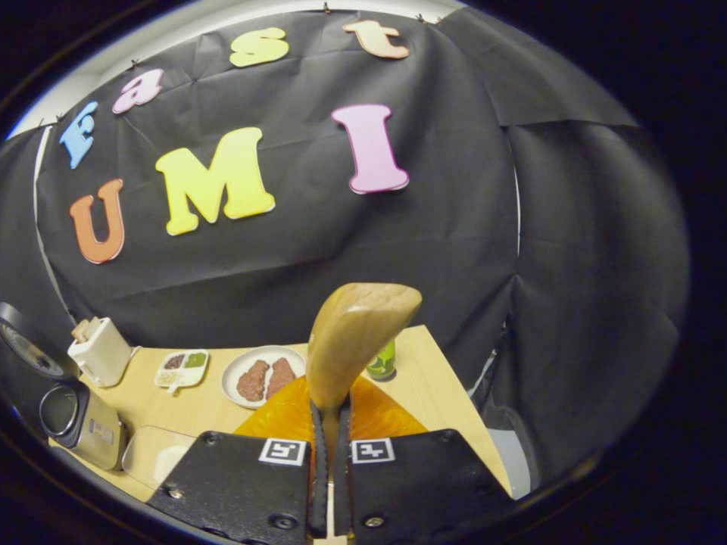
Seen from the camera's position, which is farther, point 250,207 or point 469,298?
point 469,298

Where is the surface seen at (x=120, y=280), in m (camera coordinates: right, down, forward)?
(-0.805, 0.025, 0.505)

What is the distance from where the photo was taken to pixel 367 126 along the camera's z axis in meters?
0.58

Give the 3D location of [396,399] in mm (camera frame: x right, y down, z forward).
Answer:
(72, 267, 398)

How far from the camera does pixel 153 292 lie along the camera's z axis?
1.896ft

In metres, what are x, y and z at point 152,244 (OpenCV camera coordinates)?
(-0.650, -0.109, 0.542)

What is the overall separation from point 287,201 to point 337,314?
620 millimetres

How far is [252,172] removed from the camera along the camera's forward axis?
578mm

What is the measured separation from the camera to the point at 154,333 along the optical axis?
2.000 ft

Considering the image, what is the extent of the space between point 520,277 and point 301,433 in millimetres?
875

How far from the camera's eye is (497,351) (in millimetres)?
916

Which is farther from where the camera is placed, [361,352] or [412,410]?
[412,410]

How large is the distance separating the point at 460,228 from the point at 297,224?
48.3cm

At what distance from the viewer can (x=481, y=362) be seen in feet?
3.08

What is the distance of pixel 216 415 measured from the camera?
1.134ft

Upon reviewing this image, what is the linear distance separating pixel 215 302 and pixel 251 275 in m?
0.17

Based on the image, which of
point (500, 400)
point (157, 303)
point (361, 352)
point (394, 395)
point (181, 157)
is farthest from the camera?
point (500, 400)

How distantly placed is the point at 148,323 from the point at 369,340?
925 millimetres

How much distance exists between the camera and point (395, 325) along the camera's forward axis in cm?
8.4

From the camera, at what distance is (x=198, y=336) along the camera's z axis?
67.8cm

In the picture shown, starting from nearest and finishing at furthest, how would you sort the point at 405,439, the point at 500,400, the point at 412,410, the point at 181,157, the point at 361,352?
the point at 405,439, the point at 361,352, the point at 412,410, the point at 181,157, the point at 500,400

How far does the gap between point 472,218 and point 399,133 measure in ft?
1.18

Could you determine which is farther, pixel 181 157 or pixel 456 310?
pixel 456 310
